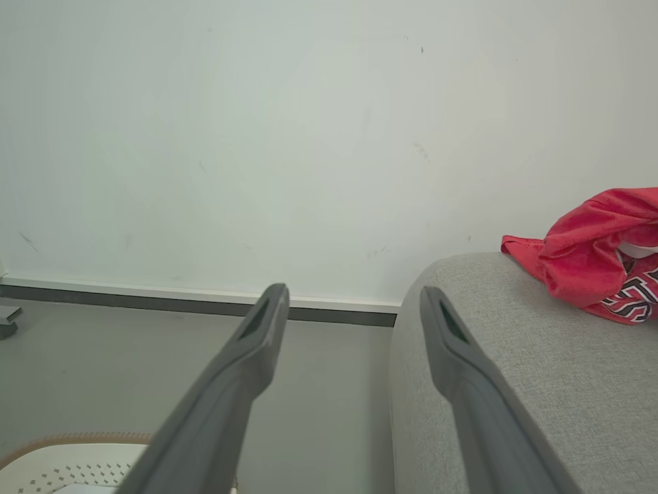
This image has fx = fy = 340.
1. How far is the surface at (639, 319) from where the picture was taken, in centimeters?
About 27.7 centimeters.
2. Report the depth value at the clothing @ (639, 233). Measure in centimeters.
25.9 centimeters, roughly.
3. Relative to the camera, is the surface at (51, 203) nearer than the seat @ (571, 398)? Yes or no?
No
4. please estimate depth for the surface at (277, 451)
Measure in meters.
0.549 meters from the camera.
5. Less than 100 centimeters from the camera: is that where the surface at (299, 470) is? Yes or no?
Yes
